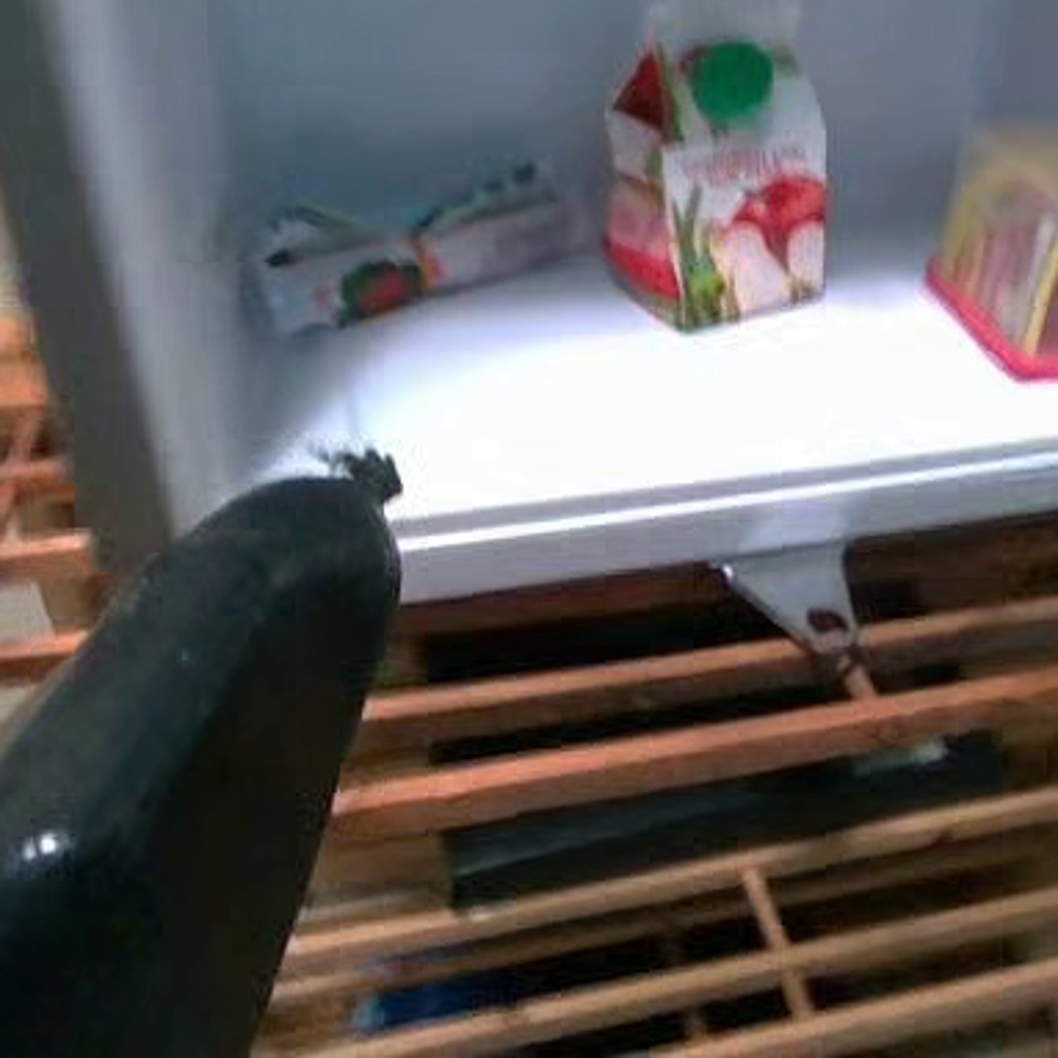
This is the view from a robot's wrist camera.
[request] The flat packet is how far from the camera?
[reply] 16.8 in
[request] The small carton is how far from the camera?
[reply] 16.2 in
[request] Could you tell me the width of the small carton?
[reply] 3.2 in
[request] Give me a length estimate for the small carton.
[reply] 4.6 in
